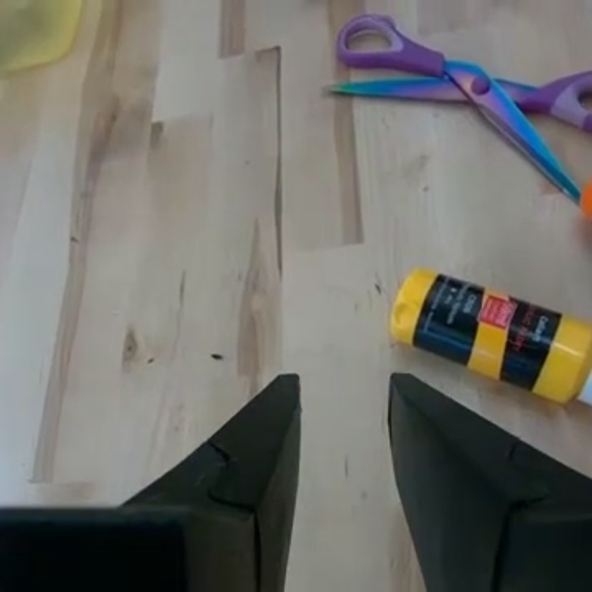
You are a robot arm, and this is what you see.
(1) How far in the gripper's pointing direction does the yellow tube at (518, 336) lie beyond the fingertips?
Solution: 89 mm
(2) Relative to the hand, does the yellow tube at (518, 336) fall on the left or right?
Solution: right
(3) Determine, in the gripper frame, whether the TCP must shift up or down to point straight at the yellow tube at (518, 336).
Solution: down
